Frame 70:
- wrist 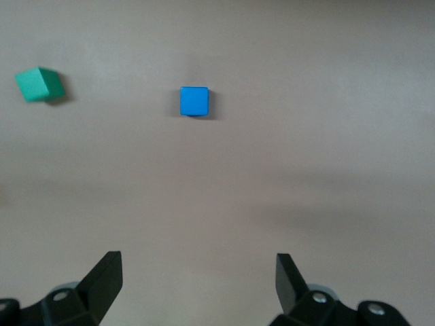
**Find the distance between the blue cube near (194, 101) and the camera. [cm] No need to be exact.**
47 centimeters

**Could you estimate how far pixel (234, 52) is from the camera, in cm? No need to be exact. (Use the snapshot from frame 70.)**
50 centimeters

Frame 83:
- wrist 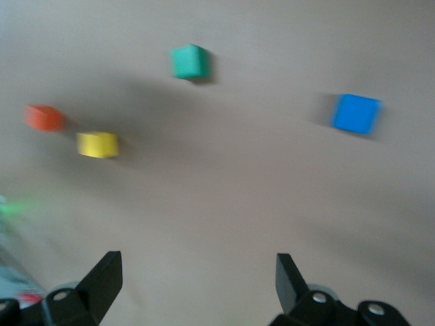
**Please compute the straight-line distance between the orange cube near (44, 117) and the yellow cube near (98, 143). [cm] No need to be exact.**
18 centimeters

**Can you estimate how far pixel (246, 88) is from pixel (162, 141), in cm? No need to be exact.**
22 centimeters

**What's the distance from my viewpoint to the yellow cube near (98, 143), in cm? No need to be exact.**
58 centimeters

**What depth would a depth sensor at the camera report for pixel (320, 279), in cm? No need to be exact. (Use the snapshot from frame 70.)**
59 centimeters

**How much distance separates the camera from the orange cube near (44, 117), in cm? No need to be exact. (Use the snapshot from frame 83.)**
63 centimeters

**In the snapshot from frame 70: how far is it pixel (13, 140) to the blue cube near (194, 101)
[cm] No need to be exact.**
39 centimeters

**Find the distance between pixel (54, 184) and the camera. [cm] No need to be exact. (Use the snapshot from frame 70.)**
55 centimeters

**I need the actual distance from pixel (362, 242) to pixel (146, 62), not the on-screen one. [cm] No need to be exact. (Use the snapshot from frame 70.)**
59 centimeters

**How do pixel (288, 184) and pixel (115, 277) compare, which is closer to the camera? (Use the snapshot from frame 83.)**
pixel (115, 277)

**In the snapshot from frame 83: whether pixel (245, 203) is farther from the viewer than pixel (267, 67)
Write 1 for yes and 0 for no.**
1

